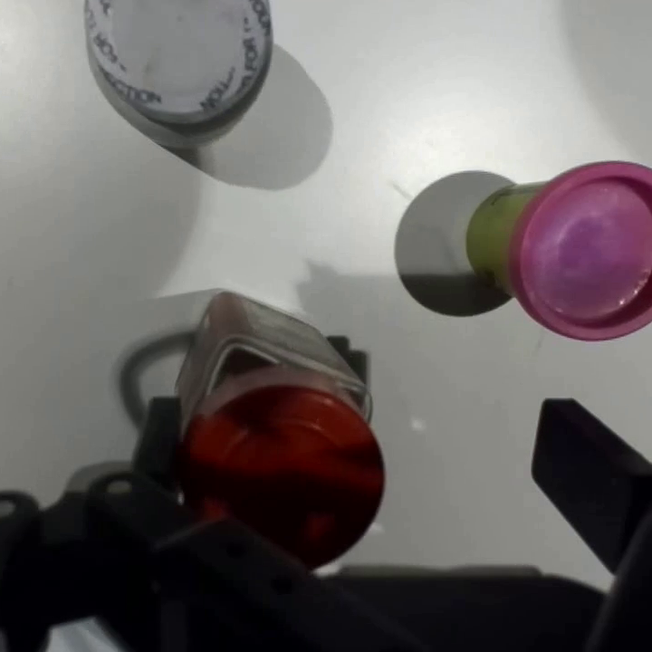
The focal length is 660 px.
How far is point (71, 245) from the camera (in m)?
0.23
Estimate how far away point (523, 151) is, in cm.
23.4
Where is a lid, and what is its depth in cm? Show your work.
Pixel: (601, 238)
Opposite edges: (601, 163), (601, 339)
Apparent size = 339 - 163 = 176 px
Physical size: about 5.1 cm
Depth = focal length * physical size / apparent size = 660 * 5.1 / 176 = 19.1 cm
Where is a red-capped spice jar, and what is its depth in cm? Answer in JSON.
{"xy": [280, 460], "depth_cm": 13.7}
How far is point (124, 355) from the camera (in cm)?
24.4
